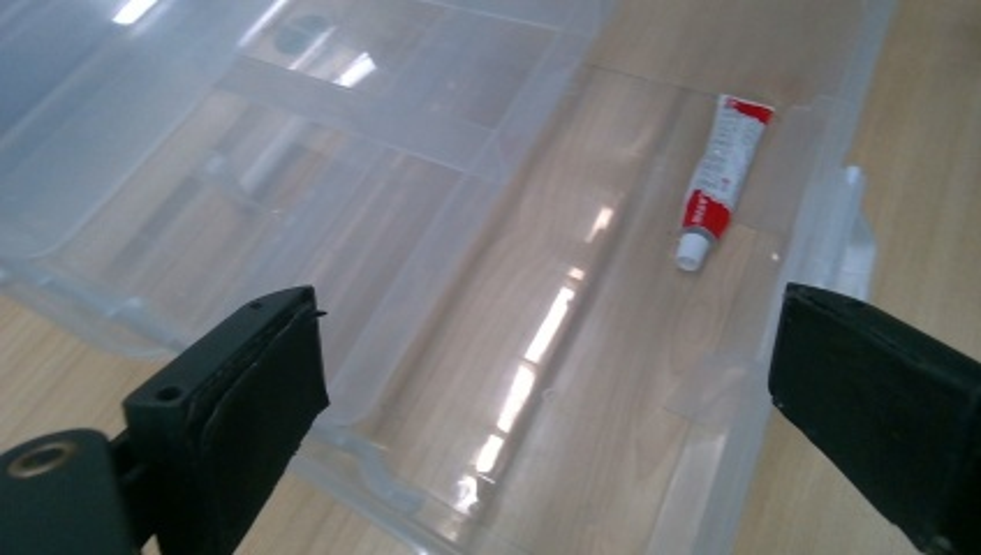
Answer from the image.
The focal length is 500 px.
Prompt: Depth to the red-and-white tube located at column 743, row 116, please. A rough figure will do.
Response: 31 centimeters

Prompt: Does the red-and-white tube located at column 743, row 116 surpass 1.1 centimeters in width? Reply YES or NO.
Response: YES

